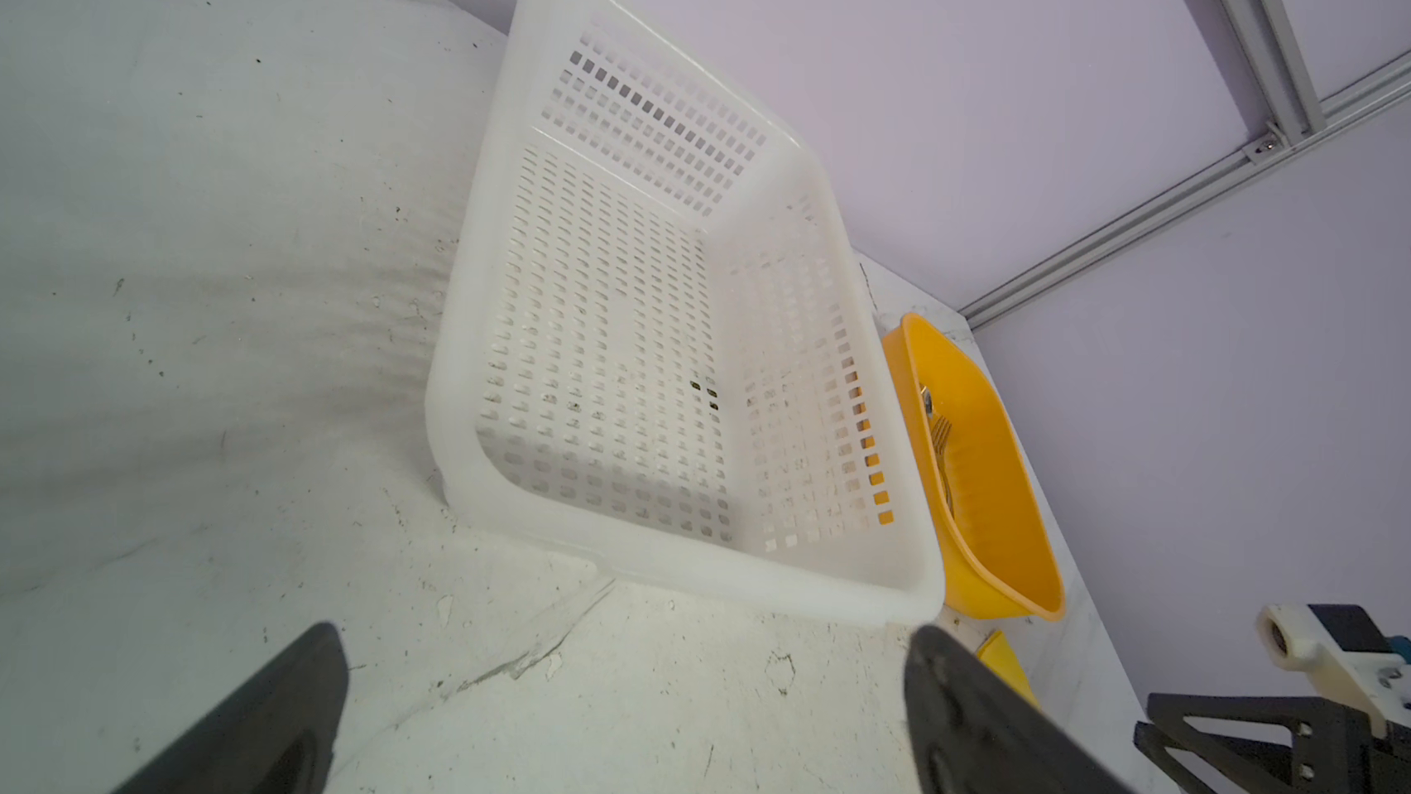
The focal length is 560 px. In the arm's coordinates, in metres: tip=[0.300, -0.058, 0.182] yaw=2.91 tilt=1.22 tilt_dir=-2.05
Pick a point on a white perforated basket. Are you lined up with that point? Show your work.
White perforated basket: pixel (665, 421)
Spot straight below the gripper: (367, 753)
Offset right in the picture ≈ 0.134 m
Offset up in the picture ≈ 0.168 m
Picture right, in the arm's axes = (cos(yaw), sin(yaw)) = (cos(2.91), sin(2.91)) = (-0.973, 0.230)
Picture up, in the arm's axes = (-sin(yaw), cos(yaw)) = (-0.230, -0.973)
Move = offset right * picture right + offset up * picture up = 0.134 * (-0.973, 0.230) + 0.168 * (-0.230, -0.973) = (-0.169, -0.133) m
Target = tip + move = (0.300, -0.058) + (-0.169, -0.133) = (0.131, -0.191) m
Distance to move = sqrt((-0.169)^2 + (-0.133)^2) = 0.215 m
Lined up (within 0.02 m)? 0.215 >= 0.02, so no
